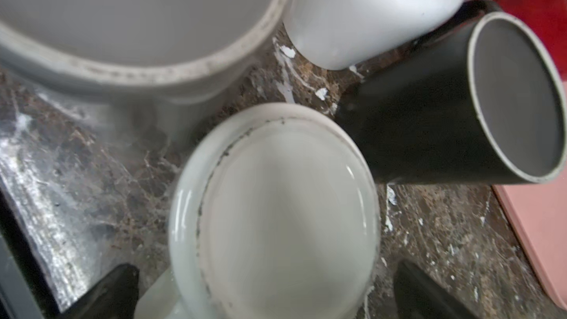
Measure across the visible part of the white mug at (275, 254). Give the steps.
Actual span ≈ 7.4 cm
Endpoints: (168, 219), (369, 285)
Span in the image = sqrt((369 - 168)^2 + (285 - 219)^2) = 212 px
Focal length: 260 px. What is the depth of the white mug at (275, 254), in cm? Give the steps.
Distance from the camera = focal length * actual span / span in the image = 260 * 7.4 / 212 = 9.1 cm
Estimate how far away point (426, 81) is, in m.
0.13
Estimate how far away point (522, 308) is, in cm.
24.1
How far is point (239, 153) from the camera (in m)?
0.09
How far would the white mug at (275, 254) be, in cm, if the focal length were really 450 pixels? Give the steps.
Distance from the camera = focal length * actual span / span in the image = 450 * 7.4 / 212 = 15.7 cm
